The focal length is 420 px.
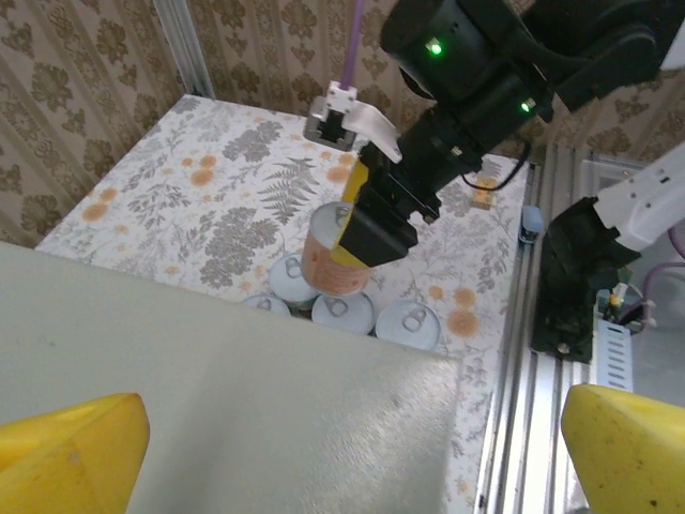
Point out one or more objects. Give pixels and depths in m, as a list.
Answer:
- orange-labelled can (330, 276): 0.395 m

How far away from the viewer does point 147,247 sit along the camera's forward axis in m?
0.640

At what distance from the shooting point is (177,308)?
0.567 feet

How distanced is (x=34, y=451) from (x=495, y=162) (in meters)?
0.753

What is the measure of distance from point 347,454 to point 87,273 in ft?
0.454

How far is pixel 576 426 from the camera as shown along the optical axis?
88 millimetres

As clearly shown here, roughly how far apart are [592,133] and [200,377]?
0.768 meters

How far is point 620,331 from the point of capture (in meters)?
0.536

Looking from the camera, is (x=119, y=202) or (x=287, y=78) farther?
(x=287, y=78)

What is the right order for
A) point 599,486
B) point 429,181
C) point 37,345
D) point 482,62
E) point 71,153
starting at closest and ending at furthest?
1. point 599,486
2. point 37,345
3. point 482,62
4. point 429,181
5. point 71,153

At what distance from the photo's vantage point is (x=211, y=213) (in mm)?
678

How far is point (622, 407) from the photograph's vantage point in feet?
0.254

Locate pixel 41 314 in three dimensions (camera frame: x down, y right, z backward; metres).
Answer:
(0.024, -0.128, -0.174)

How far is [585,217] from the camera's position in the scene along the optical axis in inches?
18.16

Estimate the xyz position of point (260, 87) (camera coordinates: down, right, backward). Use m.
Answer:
(-0.360, -0.181, -0.878)

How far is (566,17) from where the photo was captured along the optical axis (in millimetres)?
259

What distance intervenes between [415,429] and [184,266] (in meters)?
0.547

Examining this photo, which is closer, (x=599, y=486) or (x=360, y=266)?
(x=599, y=486)
